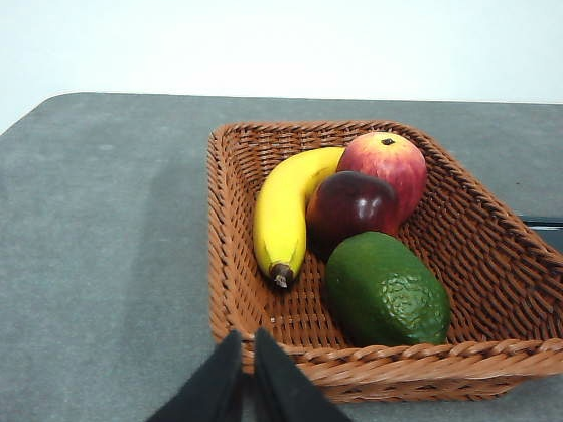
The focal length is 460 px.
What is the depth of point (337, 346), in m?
0.263
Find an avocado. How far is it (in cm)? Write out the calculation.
Position in the image: (387, 300)
Edge pixels: (326, 291), (442, 286)
Size in the image = √((442 − 326)² + (291 − 286)²) = 116 px
Actual size ≈ 6.2 cm
Depth = focal length × actual size / size in the image = 460 × 6.2 / 116 = 24.6 cm
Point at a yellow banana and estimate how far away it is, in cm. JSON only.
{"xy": [288, 186], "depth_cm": 34.4}
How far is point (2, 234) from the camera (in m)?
0.371
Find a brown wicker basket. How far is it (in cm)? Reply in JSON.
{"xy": [501, 275], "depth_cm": 27.5}
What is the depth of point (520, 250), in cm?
27.0
